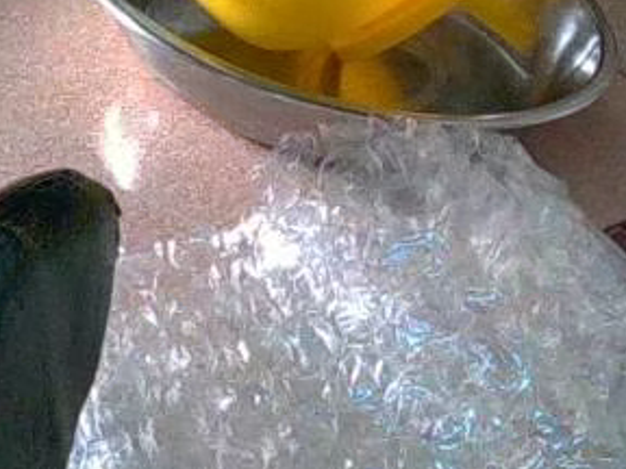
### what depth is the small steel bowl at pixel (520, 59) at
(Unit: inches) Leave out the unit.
11.0

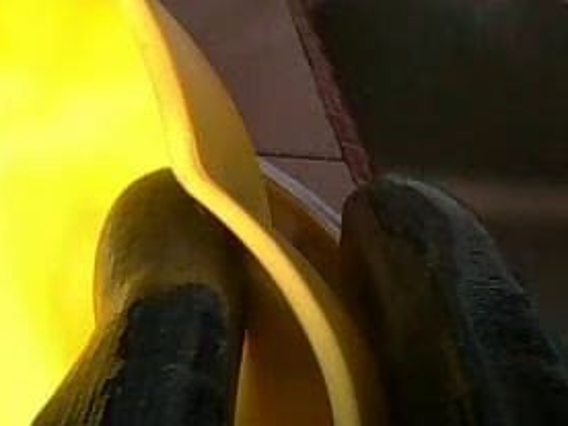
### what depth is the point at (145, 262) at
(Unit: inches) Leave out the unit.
3.2

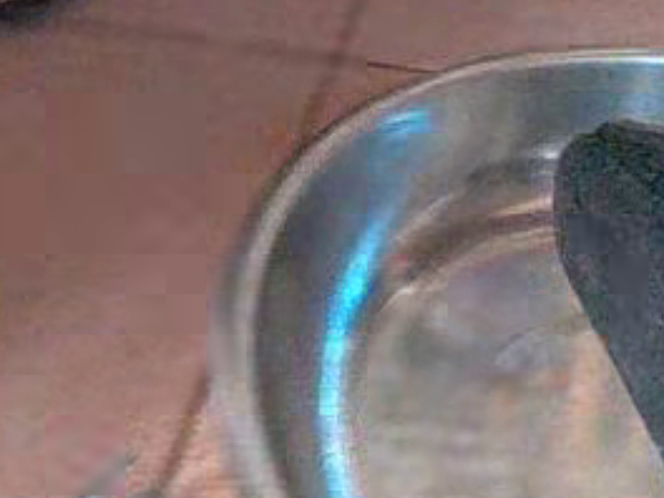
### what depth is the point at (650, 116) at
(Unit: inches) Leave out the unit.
8.1

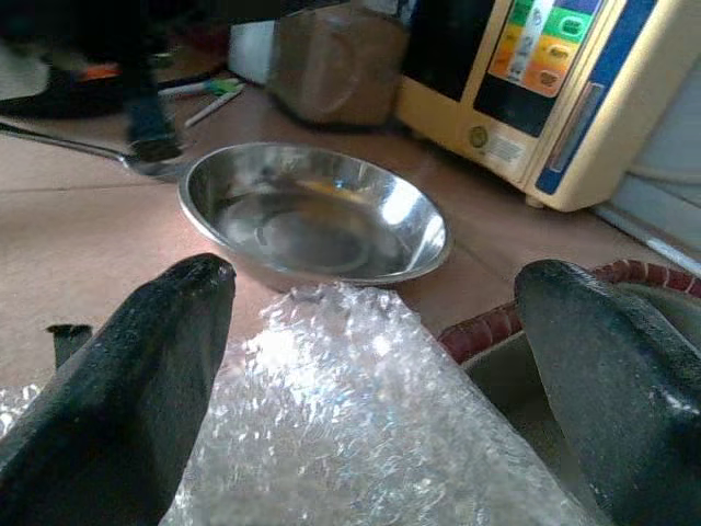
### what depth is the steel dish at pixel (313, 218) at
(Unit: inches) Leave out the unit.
11.7

